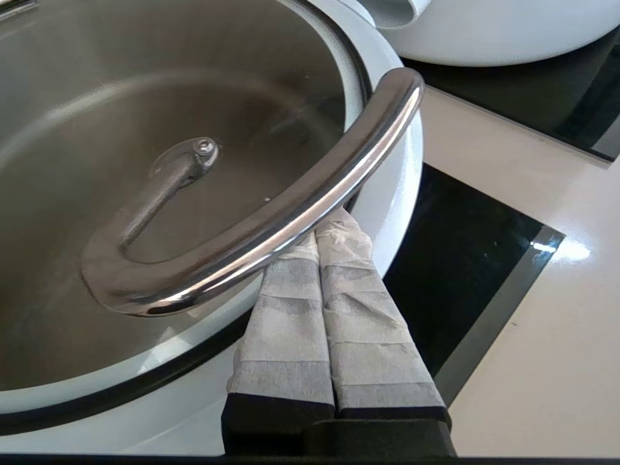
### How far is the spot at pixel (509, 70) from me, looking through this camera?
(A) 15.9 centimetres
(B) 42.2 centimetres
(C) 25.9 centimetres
(B)

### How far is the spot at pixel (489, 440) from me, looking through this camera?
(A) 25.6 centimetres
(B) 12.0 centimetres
(A)

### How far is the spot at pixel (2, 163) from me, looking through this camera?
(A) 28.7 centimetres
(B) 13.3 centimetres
(A)

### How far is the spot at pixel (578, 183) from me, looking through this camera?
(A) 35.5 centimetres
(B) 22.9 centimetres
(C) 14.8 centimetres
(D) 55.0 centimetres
(A)

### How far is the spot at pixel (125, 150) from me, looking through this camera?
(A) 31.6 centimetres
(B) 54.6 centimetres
(A)

